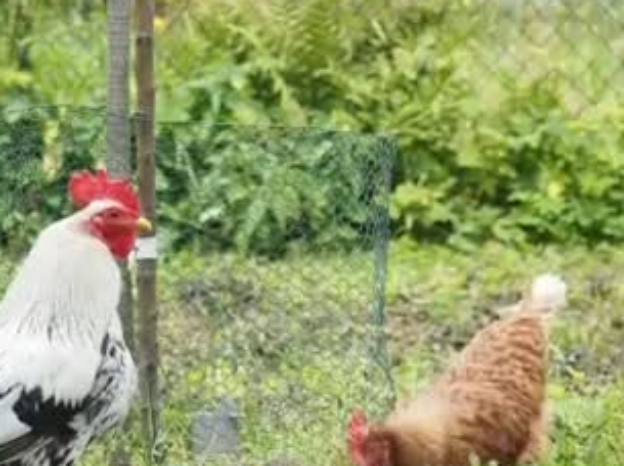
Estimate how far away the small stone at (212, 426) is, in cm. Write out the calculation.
Edge pixels: (222, 398), (222, 454)
Physical size ≈ 17.8 cm
Size in the image = 454 - 398 = 56 px
Focal length ≈ 1870 px
Depth = focal length * physical size / size in the image = 1870 * 17.8 / 56 = 594.4 cm
